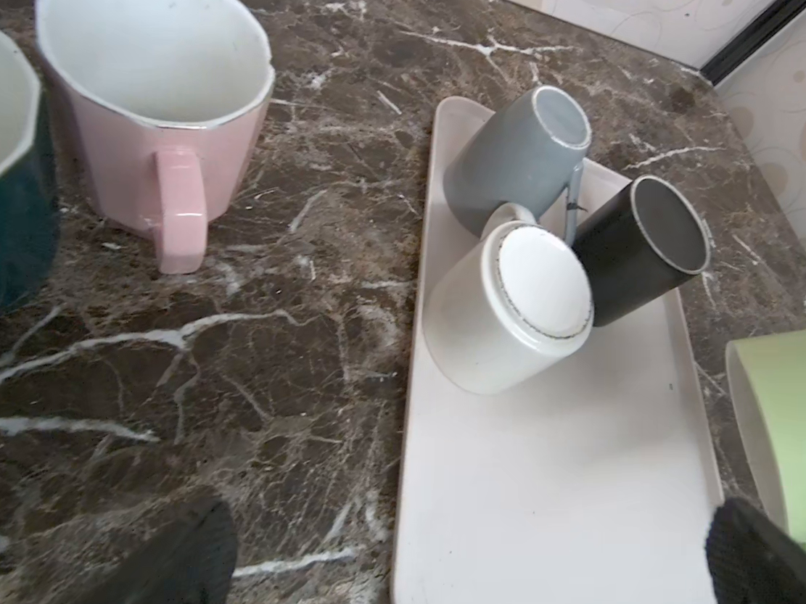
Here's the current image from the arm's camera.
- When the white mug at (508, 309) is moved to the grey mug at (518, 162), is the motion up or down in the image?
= up
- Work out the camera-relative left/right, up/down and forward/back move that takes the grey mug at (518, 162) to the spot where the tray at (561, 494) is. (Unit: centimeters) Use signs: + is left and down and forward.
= [-3, +21, -1]
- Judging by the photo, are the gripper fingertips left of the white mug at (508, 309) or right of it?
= left
